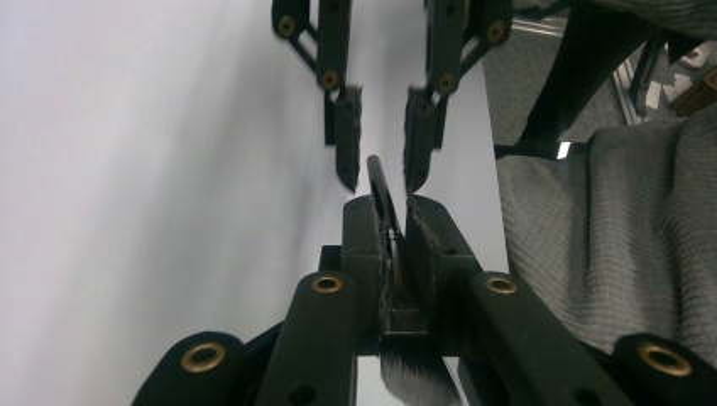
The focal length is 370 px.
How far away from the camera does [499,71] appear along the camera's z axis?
1103 millimetres

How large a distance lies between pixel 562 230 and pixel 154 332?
314 mm

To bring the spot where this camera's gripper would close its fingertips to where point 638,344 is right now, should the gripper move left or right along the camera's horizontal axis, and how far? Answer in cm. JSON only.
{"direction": "right", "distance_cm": 3.5}

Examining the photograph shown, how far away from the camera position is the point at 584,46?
1.332 feet

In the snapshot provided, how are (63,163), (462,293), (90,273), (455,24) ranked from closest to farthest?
(462,293)
(455,24)
(90,273)
(63,163)

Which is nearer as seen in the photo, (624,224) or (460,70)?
(460,70)

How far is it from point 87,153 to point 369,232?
0.20 metres

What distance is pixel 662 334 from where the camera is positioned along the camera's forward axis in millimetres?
253

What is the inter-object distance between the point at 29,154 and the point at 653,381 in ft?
0.92

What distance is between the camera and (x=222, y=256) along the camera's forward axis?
198 mm

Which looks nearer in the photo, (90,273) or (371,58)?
(90,273)

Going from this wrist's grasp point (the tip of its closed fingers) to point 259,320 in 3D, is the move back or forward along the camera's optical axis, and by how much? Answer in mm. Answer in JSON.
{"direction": "forward", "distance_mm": 74}

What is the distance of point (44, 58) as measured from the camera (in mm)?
233

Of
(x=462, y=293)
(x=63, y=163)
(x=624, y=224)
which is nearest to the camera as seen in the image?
(x=462, y=293)

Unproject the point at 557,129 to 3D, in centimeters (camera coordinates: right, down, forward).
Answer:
(27.3, -10.2, 50.4)

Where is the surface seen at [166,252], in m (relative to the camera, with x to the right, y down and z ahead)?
(-0.103, 0.027, 0.195)

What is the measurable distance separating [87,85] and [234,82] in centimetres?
9.0

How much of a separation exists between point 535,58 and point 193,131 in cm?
120.2

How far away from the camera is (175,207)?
205 mm

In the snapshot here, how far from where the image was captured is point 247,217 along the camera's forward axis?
20.8 centimetres

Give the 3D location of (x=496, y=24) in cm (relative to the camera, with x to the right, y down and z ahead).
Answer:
(4.8, -6.3, 12.8)

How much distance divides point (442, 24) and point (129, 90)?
205mm

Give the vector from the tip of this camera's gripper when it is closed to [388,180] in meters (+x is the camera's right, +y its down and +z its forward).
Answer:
(0.008, -0.022, 0.115)

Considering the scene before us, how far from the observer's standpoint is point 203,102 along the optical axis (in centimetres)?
23.5

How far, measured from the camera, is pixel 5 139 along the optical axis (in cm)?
20.9

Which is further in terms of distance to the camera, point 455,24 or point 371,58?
point 371,58

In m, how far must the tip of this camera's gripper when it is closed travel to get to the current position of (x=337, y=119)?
0.05
